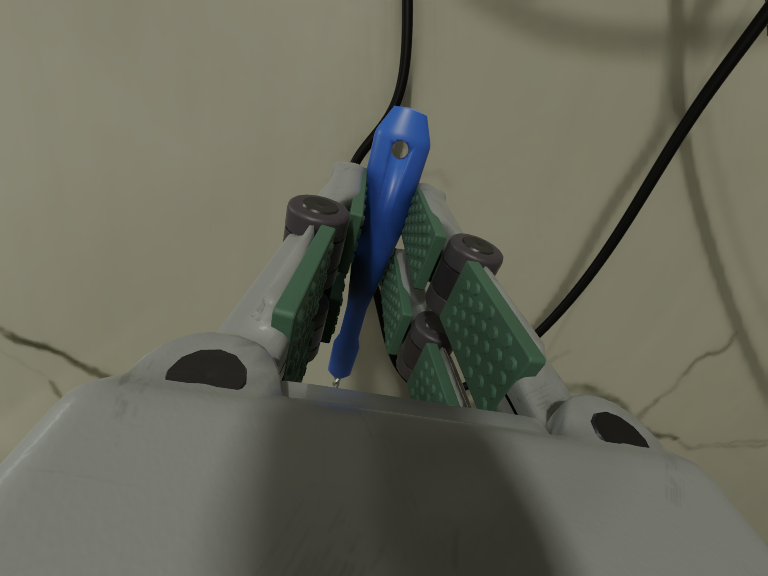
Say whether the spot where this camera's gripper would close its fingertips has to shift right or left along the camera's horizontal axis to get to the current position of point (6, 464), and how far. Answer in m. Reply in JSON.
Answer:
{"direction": "left", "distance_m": 0.026}

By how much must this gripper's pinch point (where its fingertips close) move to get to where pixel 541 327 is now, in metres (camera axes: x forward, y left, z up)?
(0.073, -0.098, -0.038)

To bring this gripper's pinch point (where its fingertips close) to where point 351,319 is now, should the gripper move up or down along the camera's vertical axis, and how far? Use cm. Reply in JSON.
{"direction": "down", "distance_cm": 2.8}

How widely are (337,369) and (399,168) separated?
0.094 meters

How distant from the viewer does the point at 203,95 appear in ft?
0.636

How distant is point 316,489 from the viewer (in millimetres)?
30

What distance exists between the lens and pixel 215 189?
0.216 meters

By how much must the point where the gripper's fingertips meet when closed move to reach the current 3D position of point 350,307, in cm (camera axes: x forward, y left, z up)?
(1.7, 1.1, -2.2)

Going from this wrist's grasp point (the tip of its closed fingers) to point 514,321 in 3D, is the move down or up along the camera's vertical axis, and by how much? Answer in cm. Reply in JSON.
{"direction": "down", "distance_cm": 2.1}

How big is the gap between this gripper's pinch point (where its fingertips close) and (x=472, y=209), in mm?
116

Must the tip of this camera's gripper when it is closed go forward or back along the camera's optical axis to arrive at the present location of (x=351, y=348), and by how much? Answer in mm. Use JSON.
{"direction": "forward", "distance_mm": 24}

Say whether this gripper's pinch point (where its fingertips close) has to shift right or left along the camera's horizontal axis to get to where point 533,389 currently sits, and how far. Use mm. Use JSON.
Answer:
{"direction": "right", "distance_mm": 30}

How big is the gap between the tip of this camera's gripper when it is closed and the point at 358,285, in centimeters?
1.9

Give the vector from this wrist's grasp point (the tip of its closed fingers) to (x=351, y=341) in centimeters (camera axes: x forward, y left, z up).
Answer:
(2.3, 1.1, -3.8)

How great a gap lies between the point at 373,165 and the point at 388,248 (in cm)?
3.2

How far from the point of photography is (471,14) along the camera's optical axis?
0.177 metres

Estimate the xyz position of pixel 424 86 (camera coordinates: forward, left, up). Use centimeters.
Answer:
(19.1, -2.3, 11.5)

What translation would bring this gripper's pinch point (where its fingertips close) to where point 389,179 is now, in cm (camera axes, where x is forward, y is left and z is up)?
(-0.8, -0.5, 2.5)

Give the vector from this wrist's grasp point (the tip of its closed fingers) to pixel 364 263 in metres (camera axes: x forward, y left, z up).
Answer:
(0.006, 0.005, -0.004)
